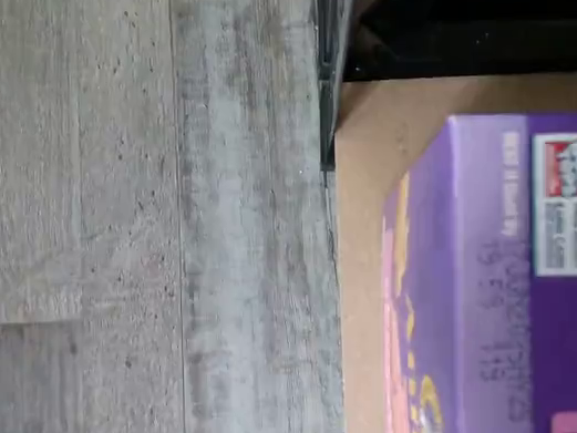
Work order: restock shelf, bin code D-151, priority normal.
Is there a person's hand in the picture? No, there's no hand in view.
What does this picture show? A close view of a purple box on a tan surface, with a black object at the top and grey wood-look flooring on the left.
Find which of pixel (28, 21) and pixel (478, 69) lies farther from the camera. Ranking pixel (28, 21) and pixel (478, 69) by depth, the farther comes out as pixel (28, 21).
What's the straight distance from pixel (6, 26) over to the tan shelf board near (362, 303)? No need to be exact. As the crow flies, pixel (6, 26) to the tan shelf board near (362, 303) is 27 centimeters.
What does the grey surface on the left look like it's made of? Wood or wood-look planks
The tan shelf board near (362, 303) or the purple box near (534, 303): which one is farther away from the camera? For the tan shelf board near (362, 303) versus the purple box near (534, 303), the deeper object is the tan shelf board.
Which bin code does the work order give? D-151
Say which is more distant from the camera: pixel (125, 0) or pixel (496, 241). Of pixel (125, 0) and pixel (496, 241), the more remote from the camera is pixel (125, 0).
